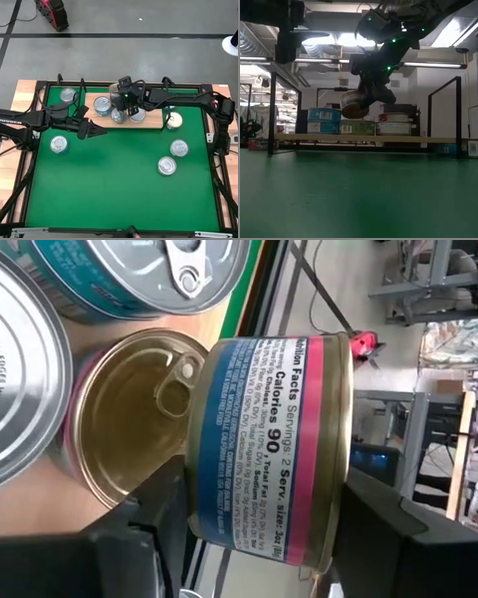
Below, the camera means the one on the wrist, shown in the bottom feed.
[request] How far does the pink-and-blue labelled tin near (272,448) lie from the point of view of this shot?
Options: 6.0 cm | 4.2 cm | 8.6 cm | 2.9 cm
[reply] 8.6 cm
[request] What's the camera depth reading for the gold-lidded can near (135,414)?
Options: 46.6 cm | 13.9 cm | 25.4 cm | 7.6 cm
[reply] 13.9 cm
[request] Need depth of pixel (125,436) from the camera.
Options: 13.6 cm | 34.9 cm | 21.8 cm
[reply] 13.6 cm
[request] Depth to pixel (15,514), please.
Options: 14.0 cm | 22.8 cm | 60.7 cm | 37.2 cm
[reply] 14.0 cm
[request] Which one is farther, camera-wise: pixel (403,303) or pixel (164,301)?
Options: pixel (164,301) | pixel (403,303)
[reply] pixel (403,303)
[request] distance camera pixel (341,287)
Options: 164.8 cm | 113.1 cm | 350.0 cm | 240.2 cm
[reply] 240.2 cm
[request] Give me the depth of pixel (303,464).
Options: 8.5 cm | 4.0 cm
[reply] 8.5 cm
